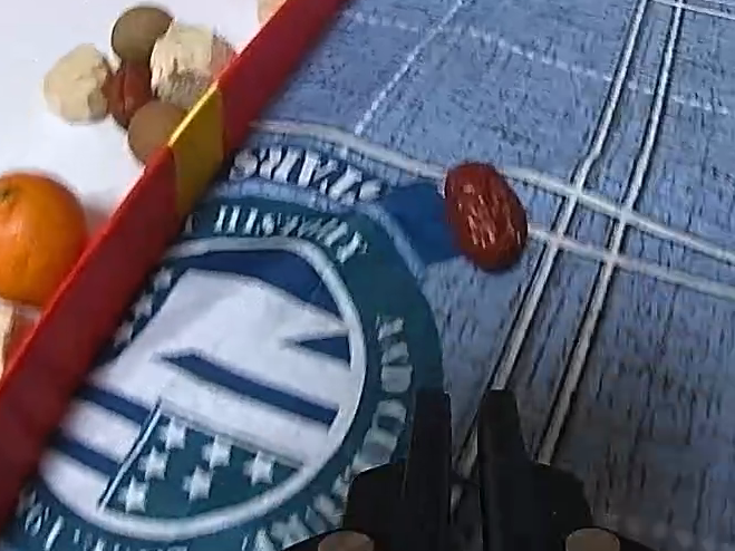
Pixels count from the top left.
Prompt: Quick check: width of the wrinkled dark red date located at x=489, y=223? Tell me briefly.
Response: Approximately 1.9 centimeters.

Prompt: Tell me the actual length of the wrinkled dark red date located at x=489, y=223. Tell me briefly.
Response: Looks like 3.0 centimeters.

Prompt: Say how far the wrinkled dark red date located at x=489, y=223 is from the brown round fruit located at x=161, y=117. Tell me briefly.
Response: Around 9.5 centimeters.

Prompt: Which one is more in the foreground, the orange located at x=25, y=228 or the brown round fruit located at x=161, y=117? Tell me briefly.
Response: The orange.

